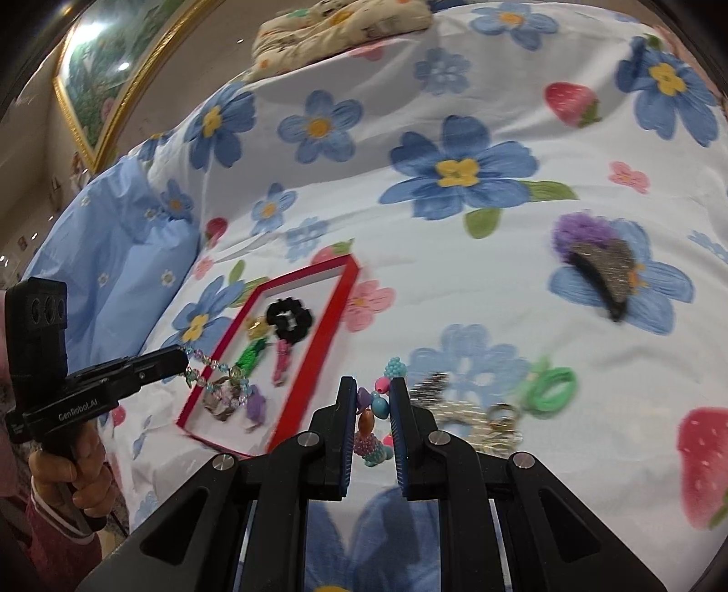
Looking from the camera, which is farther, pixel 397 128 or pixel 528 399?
pixel 397 128

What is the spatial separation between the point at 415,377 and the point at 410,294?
10.6cm

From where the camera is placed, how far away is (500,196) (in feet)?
1.181

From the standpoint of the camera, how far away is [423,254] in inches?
13.61

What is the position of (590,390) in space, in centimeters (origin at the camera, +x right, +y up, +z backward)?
(16.6, -5.8, -15.6)

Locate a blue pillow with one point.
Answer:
(113,259)

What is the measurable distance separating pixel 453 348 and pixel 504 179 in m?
0.319

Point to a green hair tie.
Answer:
(550, 387)

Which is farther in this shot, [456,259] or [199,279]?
[199,279]

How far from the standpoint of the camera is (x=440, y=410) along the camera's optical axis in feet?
0.671

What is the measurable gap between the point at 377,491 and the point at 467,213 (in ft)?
1.169

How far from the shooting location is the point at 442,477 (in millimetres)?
67

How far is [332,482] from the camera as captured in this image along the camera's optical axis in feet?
0.216

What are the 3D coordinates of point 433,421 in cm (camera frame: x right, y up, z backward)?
(2.3, -3.9, -9.3)

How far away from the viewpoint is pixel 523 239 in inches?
11.45

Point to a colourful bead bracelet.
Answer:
(371, 427)

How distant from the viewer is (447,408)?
0.666 ft

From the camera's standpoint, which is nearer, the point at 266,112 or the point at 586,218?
the point at 586,218

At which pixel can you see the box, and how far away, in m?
(337, 309), 0.334 m

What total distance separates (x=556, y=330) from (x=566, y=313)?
2.2 cm

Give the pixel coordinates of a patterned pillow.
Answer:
(337, 32)

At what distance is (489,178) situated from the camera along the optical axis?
1.311 feet
